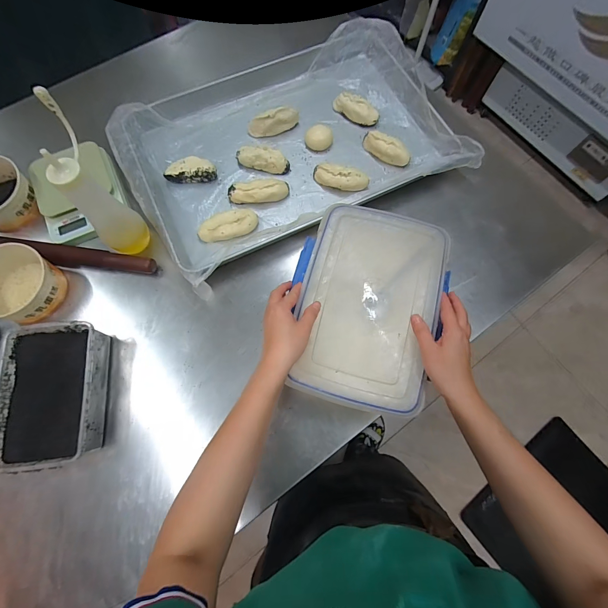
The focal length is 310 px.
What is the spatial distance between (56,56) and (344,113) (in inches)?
57.79

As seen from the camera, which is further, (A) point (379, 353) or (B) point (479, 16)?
(B) point (479, 16)

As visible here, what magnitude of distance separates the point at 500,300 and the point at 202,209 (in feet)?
1.97

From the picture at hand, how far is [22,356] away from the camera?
0.50 metres

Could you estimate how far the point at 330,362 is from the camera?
1.458ft

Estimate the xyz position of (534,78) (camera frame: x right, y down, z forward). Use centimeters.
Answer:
(116.0, -113.2, 157.9)

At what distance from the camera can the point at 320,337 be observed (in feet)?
1.50

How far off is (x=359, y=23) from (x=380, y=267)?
2.055 feet

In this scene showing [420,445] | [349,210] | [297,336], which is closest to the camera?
[297,336]

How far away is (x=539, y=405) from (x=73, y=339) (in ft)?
5.62

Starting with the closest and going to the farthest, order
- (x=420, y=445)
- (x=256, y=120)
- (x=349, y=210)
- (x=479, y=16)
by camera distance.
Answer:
(x=349, y=210), (x=256, y=120), (x=420, y=445), (x=479, y=16)

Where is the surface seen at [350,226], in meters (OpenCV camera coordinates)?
(0.074, -0.124, 0.503)

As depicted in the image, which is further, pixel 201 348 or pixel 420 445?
pixel 420 445

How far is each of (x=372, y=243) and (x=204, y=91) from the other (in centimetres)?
55.3

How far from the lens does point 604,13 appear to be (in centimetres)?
126.8

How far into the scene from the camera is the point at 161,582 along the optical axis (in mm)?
277

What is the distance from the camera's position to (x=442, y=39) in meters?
1.88

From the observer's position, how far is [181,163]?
64.9cm

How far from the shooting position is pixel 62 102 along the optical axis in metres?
0.76

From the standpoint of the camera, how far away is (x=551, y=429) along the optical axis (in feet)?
4.47

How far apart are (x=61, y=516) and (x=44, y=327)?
0.29 metres

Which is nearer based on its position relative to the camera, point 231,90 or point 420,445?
point 231,90

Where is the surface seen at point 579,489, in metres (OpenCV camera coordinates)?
(1.135, 0.764, 1.293)
